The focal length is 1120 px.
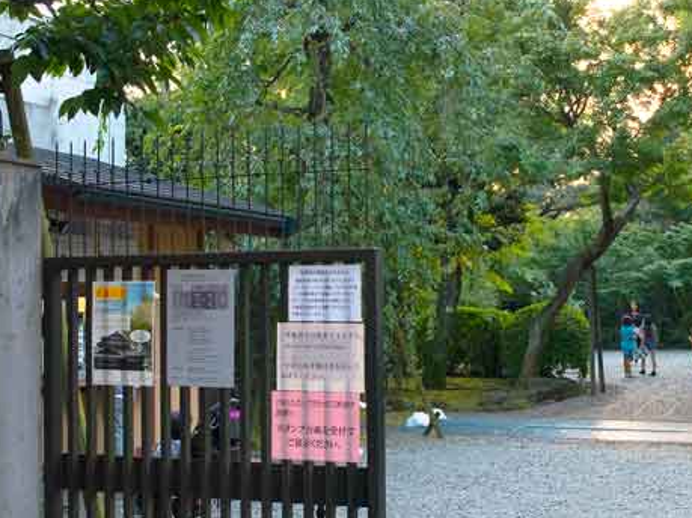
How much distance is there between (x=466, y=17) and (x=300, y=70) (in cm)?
492

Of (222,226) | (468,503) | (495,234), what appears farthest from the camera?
(495,234)

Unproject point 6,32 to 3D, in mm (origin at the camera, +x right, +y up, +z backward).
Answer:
(-4891, 3273, -16533)

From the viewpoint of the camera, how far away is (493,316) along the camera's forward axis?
24.8 metres

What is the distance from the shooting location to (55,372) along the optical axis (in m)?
5.84

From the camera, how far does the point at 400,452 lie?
15.2 m

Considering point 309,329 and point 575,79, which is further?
point 575,79

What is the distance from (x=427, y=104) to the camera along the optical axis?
16287 millimetres

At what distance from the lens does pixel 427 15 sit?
50.9ft

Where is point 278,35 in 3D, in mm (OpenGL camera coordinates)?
(-864, 2871, -14508)

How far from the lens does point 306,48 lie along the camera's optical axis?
15.1 metres

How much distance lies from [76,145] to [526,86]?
8.07 m

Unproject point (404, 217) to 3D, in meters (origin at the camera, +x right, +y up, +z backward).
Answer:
(0.79, 0.55, -15.00)

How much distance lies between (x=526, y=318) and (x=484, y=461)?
1033 centimetres

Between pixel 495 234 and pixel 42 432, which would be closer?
pixel 42 432

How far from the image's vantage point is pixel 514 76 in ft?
63.6

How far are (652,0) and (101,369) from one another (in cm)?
1795

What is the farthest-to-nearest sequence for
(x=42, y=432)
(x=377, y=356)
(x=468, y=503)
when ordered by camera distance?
(x=468, y=503) > (x=42, y=432) > (x=377, y=356)

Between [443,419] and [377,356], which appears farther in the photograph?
[443,419]

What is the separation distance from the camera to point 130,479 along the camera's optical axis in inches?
219

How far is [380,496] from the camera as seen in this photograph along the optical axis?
4.93 metres

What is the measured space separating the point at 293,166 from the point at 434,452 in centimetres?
501

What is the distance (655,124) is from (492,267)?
19.2 feet
